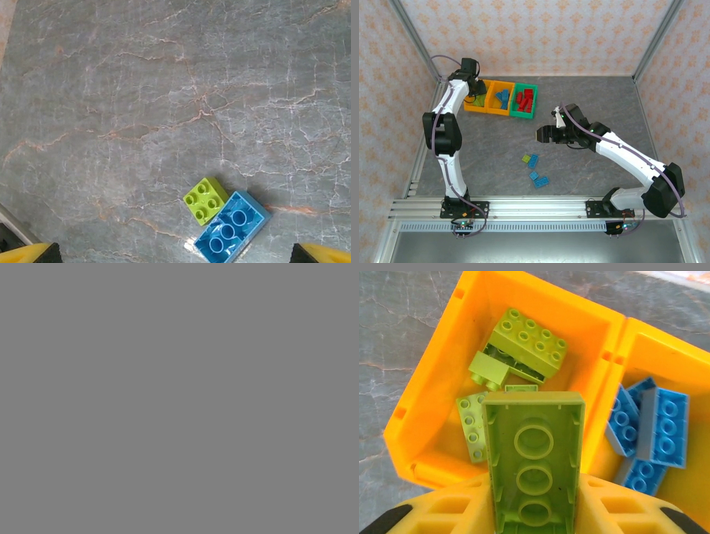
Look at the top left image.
* **the loose bricks at (230, 230) left or right of hand:** right
* **the loose bricks at (230, 230) range from camera (cm):** 26.2
